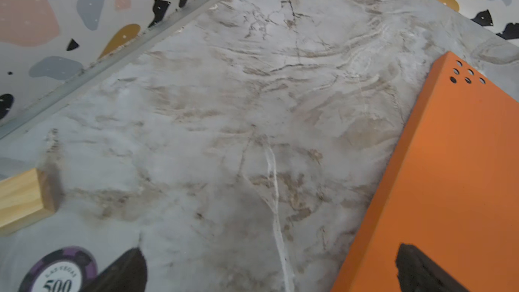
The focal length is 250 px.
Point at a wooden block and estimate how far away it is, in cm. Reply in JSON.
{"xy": [16, 200], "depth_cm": 16.4}
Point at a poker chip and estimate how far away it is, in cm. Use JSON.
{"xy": [54, 285], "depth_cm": 15.5}
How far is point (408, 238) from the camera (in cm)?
18.5
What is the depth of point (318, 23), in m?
0.307
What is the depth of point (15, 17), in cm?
20.9
